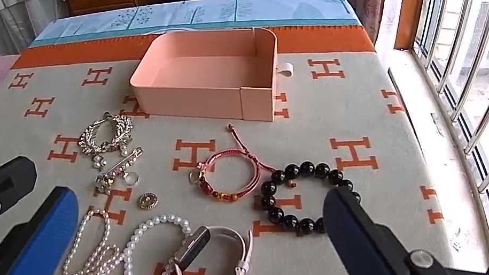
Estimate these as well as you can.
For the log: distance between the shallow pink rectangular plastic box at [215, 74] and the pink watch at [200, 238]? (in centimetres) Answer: 24.8 cm.
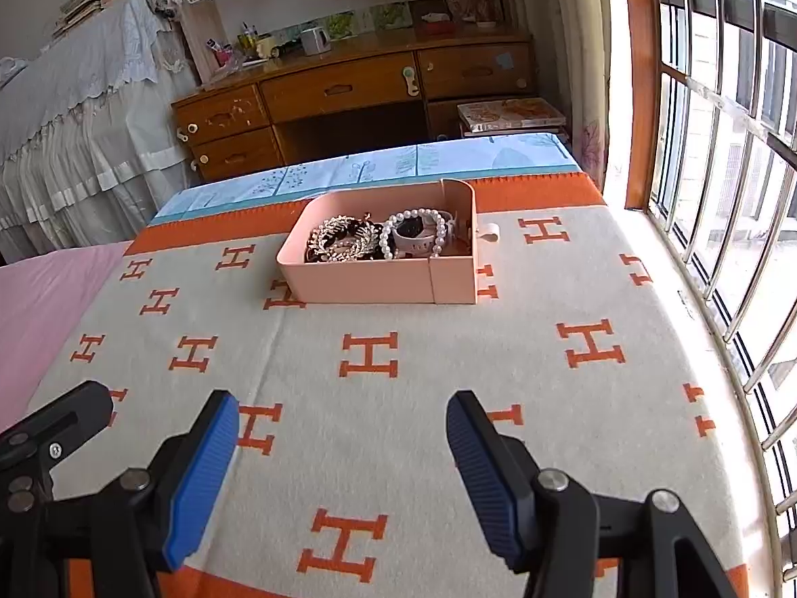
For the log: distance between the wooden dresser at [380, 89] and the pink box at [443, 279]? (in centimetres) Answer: 98.4 cm.
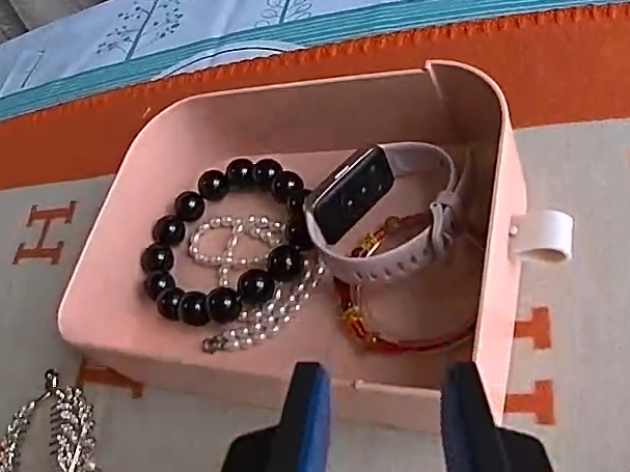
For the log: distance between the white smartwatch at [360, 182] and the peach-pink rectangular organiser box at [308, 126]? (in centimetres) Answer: 4.7 cm.
